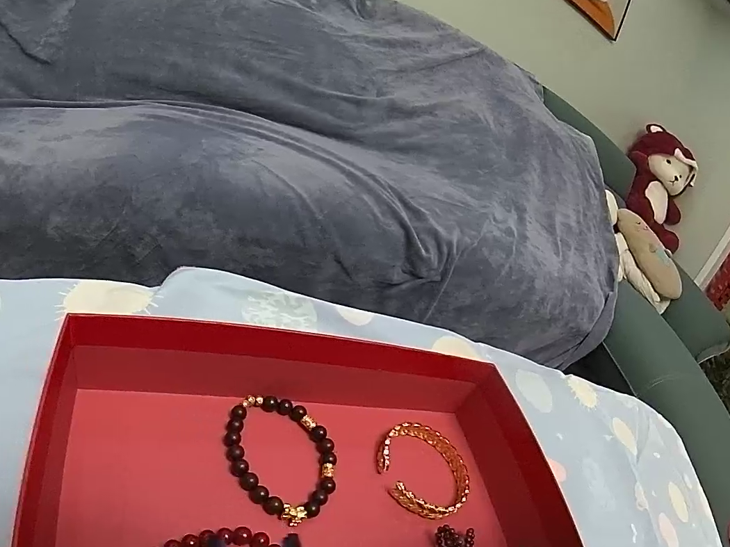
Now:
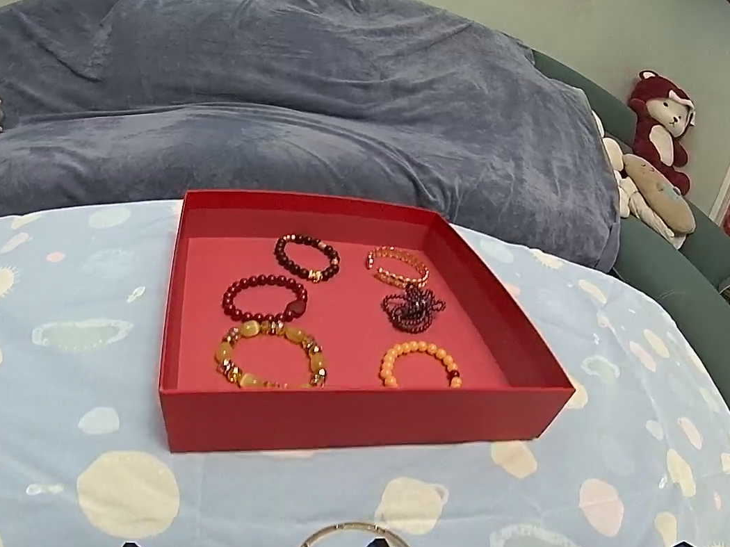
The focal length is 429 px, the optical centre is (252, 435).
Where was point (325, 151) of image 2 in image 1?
[303, 180]
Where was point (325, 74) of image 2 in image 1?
[313, 81]
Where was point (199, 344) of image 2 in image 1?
out of view
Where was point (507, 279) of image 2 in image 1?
[553, 455]
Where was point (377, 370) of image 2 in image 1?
out of view
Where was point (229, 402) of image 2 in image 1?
out of view
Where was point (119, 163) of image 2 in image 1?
[41, 174]
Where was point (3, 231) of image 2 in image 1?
out of view
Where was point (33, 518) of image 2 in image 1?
out of view
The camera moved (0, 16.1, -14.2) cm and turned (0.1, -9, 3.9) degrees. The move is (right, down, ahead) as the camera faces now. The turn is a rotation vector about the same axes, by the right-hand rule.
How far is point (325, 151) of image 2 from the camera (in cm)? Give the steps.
In image 1: (303, 180)
Lens distortion: too large to triangulate
Depth by eye ≈ 73.0 cm
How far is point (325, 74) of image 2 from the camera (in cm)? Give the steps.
In image 1: (313, 81)
Lens distortion: too large to triangulate
Depth by eye ≈ 84.9 cm
